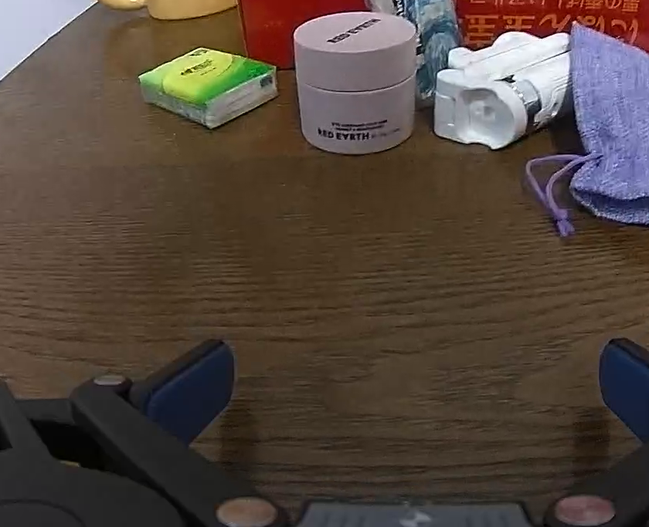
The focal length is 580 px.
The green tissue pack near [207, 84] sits 27.9 centimetres from the camera.
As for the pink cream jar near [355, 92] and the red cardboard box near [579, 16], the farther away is the red cardboard box.
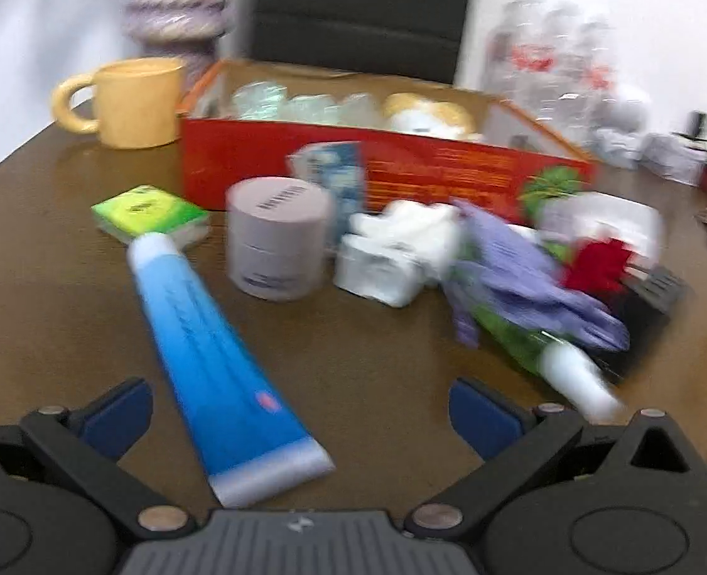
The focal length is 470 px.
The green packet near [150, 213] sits 26.5 centimetres from the camera.
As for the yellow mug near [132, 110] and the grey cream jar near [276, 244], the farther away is the yellow mug.
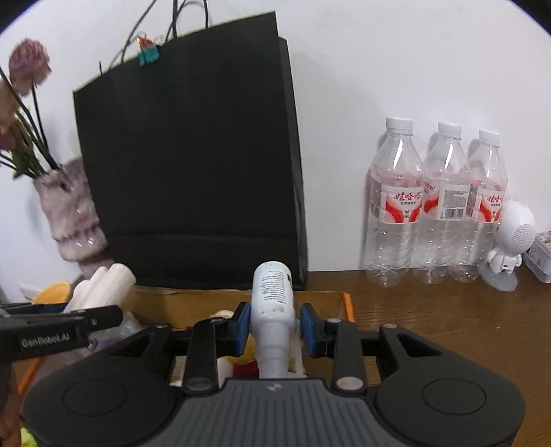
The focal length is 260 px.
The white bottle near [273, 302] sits 13.2 centimetres from the camera.
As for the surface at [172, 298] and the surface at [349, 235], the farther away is the surface at [349, 235].
